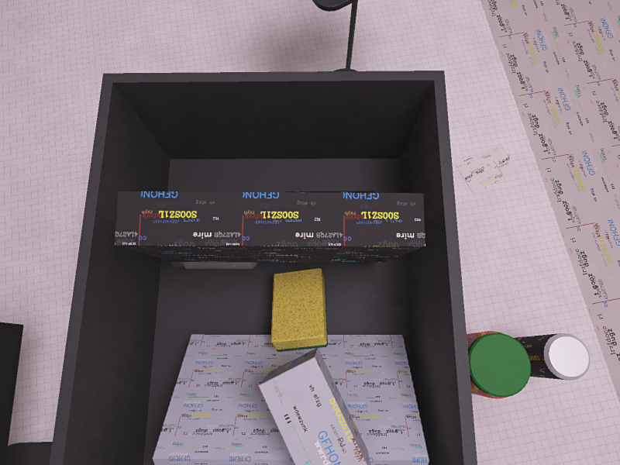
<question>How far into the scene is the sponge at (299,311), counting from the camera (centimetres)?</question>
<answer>60.2 centimetres</answer>
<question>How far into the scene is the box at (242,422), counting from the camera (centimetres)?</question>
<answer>51.8 centimetres</answer>
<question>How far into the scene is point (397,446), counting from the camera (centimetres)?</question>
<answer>49.2 centimetres</answer>
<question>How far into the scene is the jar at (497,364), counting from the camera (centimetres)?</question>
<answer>53.6 centimetres</answer>
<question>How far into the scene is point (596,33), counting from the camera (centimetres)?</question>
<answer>163.4 centimetres</answer>
